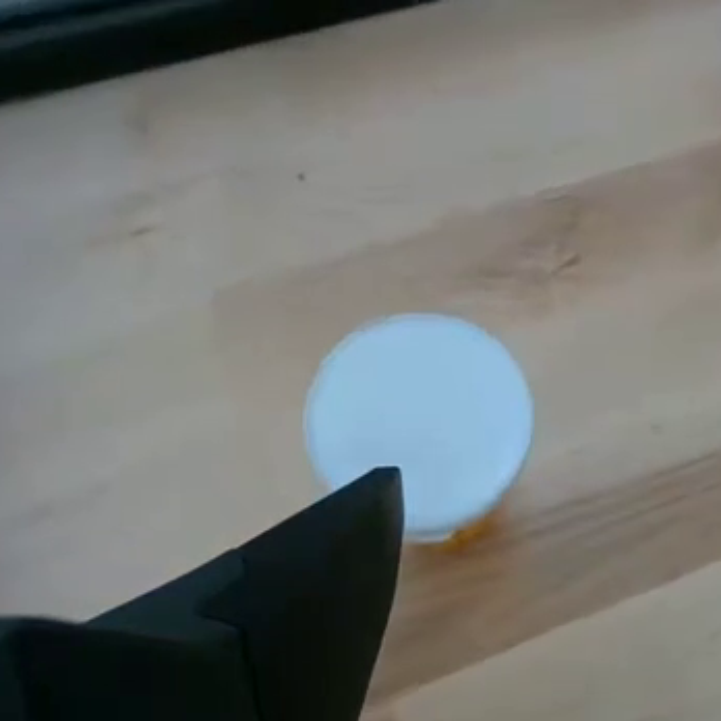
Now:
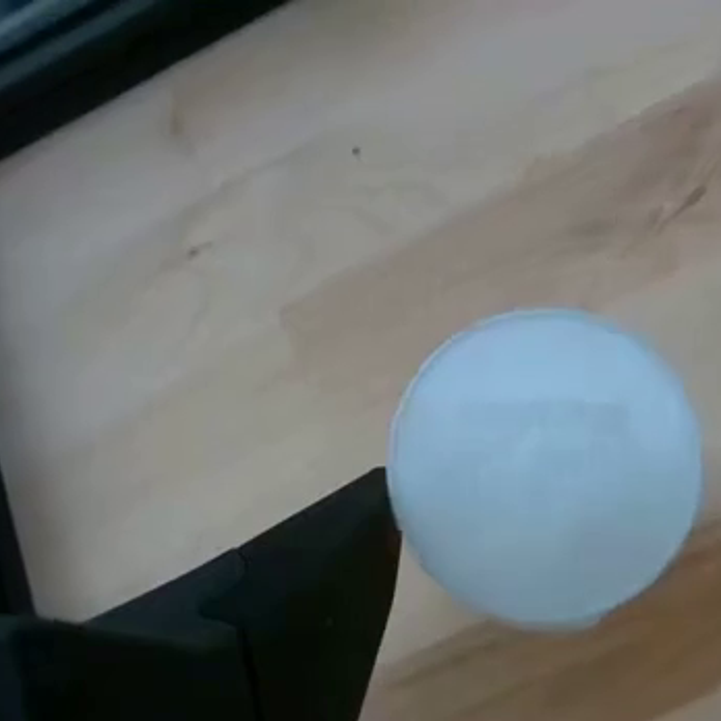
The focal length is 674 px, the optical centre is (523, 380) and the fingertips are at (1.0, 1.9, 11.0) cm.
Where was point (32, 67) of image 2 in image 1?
[11, 44]
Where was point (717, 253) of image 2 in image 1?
[582, 307]
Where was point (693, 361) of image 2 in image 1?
[550, 384]
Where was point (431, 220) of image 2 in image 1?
[357, 244]
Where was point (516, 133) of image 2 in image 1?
[437, 189]
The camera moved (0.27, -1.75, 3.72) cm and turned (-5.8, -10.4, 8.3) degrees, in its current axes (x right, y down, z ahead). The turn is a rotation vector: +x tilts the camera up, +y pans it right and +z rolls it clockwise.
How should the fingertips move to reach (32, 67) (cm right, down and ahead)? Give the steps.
Same point in image 1: (11, 44)
Lens distortion: small
Corrected for the turn = (11, 44) rotated by (5.8, 10.4, -8.3) degrees = (121, 66)
Parallax in x = 121 − 32 = 89 px
Pixels from centre = 121 − 523 = -402 px
Depth = (focal length × move right − pixels from centre × move ahead) / parallax = (674 × 0.27 − (-402) × 3.72) / 89 = (181.98 − (-1495.44)) / 89 = 1677.42 / 89 = 18.8 cm
Right of the camera ≈ -13.9 cm
Down from the camera ≈ -8.9 cm
From the fingertips = (right, down, depth) − fingertips = (-13.9, -8.9, 18.8) − (1.0, 1.9, 11.0) = (-14.9, -10.8, 7.8) cm
Between the fingers? no
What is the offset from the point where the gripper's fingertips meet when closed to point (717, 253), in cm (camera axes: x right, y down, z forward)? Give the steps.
Same point in image 1: (582, 307)
Lens distortion: small
Corrected for the turn = (582, 307) rotated by (5.8, 10.4, -8.3) degrees = (693, 216)
Parallax in y = 216 − 253 = -37 px
Pixels from centre = 216 − 380 = -164 px
Depth = (focal length × move down − pixels from centre × move ahead) / parallax = (674 × (-1.75) − (-164) × 3.72) / (-37) = (-1179.5 − (-610.08)) / (-37) = -569.42 / (-37) = 15.4 cm
Right of the camera = (x − centre x) × depth / focal length = (717 − 523) × 15.4 / 674 = 4.4 cm
Down from the camera = (y − centre y) × depth / focal length = (253 − 380) × 15.4 / 674 = -2.9 cm
From the fingertips = (right, down, depth) − fingertips = (4.4, -2.9, 15.4) − (1.0, 1.9, 11.0) = (3.4, -4.8, 4.4) cm
Between the fingers? no
